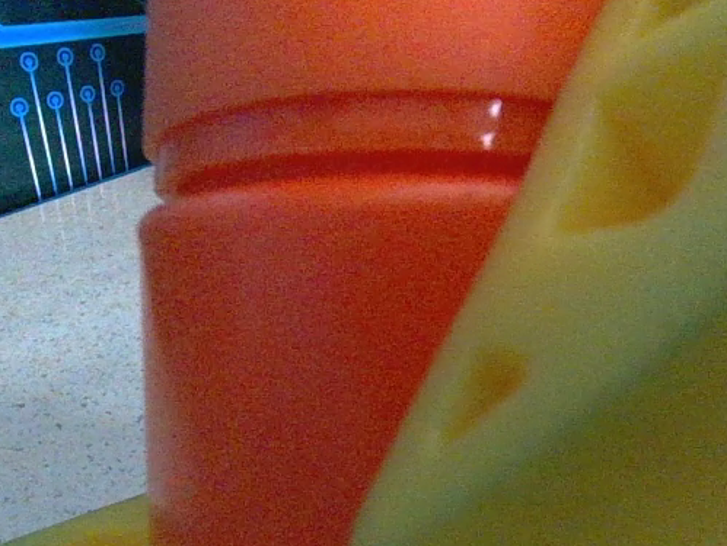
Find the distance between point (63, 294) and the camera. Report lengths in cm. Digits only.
47.2
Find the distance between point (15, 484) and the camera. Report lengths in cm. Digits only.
32.7
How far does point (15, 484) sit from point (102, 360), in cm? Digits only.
10.7
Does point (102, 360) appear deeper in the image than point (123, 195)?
no
